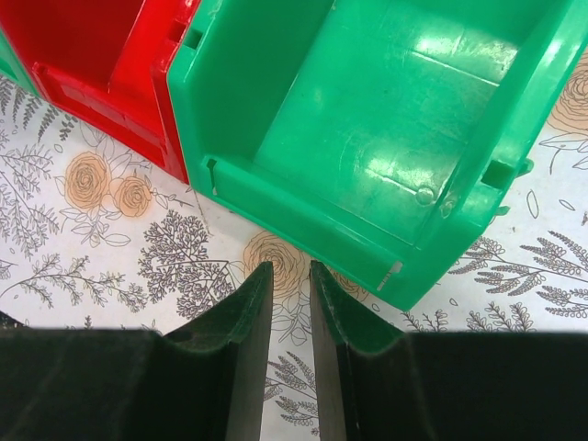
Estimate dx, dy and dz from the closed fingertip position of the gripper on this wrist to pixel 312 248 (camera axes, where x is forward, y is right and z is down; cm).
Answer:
(1.2, 1.0, -0.8)

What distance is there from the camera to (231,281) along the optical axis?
21.0cm

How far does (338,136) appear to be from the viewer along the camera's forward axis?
191 millimetres

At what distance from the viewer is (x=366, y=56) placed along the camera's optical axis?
18.8 centimetres

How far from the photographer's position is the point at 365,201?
186 millimetres

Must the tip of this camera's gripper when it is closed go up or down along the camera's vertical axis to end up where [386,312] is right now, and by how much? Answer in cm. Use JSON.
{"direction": "down", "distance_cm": 2.6}

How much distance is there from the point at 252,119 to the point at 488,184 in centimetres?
11.7

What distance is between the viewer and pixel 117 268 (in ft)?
0.768

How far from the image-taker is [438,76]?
17.9 centimetres

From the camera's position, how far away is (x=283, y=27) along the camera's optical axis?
163 mm

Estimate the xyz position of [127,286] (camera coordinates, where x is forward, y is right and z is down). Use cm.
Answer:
(23.1, -10.8, 4.0)

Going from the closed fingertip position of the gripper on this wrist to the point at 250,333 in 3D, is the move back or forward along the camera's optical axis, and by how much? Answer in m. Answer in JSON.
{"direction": "back", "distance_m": 0.066}

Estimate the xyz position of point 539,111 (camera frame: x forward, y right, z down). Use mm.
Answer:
(99, 68, -31)

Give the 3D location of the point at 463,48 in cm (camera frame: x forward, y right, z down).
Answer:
(17.6, 8.3, -8.7)

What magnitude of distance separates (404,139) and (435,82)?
0.032 metres

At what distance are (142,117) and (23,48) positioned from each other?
0.080 m

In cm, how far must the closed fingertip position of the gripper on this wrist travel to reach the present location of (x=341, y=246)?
2.3

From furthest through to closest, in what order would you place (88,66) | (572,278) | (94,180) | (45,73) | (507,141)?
(94,180) > (88,66) > (45,73) > (572,278) > (507,141)

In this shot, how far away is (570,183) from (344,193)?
0.338 feet

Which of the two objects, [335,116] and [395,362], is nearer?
[395,362]

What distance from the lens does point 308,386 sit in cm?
19.4

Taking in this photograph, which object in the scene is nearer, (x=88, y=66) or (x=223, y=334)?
(x=223, y=334)

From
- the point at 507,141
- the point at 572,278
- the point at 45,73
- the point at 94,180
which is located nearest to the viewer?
the point at 507,141

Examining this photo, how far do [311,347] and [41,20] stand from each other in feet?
0.739

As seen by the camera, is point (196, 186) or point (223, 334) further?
point (196, 186)

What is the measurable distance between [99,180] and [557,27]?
0.250 metres

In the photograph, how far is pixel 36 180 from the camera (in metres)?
0.258
